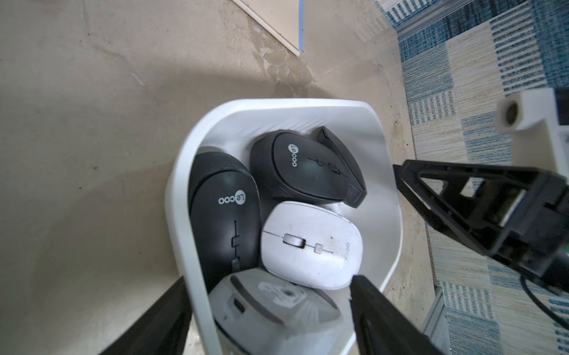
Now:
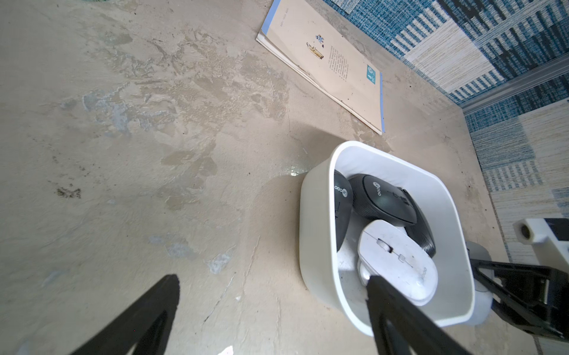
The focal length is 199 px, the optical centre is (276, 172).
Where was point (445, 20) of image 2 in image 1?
out of view
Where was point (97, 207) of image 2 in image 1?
out of view
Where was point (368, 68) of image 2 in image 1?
out of view
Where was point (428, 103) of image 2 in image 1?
[363, 19]
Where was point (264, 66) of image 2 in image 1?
out of view
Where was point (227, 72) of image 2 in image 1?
out of view
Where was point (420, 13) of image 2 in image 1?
out of view
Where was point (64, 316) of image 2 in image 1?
out of view
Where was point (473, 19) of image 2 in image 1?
out of view
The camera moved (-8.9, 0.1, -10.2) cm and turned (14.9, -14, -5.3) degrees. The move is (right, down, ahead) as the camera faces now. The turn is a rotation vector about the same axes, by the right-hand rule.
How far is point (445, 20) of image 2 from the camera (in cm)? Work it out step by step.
Match in image 1: out of view, so can't triangulate
Depth by eye ≈ 46.5 cm
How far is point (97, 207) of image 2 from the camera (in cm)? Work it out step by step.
Match in image 1: out of view, so can't triangulate
Depth by eye ≈ 14.6 cm
